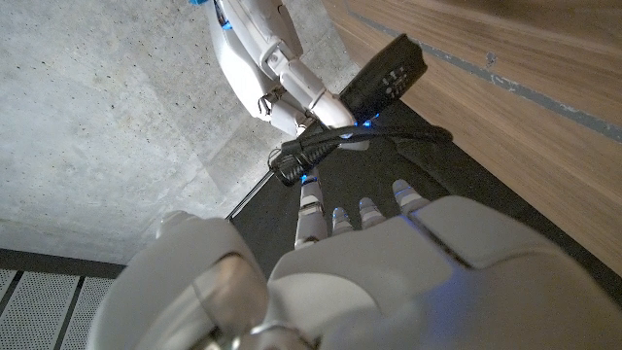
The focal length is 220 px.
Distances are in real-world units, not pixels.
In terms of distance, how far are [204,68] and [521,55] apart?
31.35 inches

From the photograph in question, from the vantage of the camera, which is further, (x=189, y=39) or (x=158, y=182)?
(x=158, y=182)

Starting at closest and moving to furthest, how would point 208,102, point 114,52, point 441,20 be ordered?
point 441,20 → point 114,52 → point 208,102

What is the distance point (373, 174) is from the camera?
0.659m

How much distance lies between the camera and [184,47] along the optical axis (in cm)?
67.8

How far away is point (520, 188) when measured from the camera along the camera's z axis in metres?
0.401

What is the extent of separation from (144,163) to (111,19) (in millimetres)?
461

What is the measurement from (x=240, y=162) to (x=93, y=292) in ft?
3.013

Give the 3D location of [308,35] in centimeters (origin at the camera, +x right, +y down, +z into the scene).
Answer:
(0.7, -47.6, 77.2)

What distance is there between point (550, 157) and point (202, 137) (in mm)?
966

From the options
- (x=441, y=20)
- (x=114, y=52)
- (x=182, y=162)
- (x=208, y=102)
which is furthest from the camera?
(x=182, y=162)

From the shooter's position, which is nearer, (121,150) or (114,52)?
(114,52)

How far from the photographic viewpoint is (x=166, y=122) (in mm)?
804

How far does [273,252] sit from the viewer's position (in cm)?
79.4

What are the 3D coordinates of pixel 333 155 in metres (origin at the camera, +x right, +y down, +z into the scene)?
(0.102, -0.088, 0.805)

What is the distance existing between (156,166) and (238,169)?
32.8 centimetres

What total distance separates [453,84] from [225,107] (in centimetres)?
73.9

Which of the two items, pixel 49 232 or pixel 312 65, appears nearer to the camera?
pixel 312 65

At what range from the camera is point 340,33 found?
0.779 m

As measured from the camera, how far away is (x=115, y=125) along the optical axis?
0.756 meters

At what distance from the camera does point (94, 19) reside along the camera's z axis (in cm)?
58.1

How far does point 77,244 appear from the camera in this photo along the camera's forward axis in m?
1.022

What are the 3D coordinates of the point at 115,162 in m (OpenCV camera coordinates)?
(-0.740, -0.064, 0.837)
